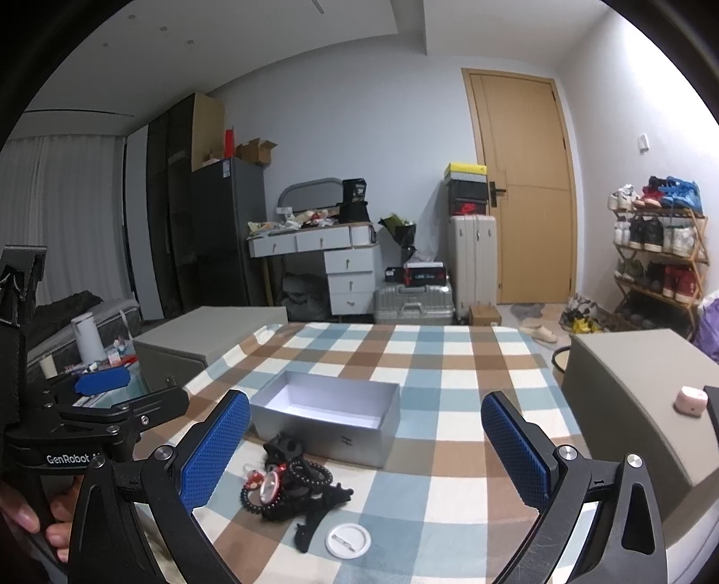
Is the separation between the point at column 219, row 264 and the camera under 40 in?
Nope
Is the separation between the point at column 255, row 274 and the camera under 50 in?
Nope
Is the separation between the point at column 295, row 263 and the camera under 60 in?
Nope
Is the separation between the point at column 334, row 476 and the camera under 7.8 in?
Nope
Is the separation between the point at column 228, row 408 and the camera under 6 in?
Yep
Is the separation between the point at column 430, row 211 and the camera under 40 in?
Nope
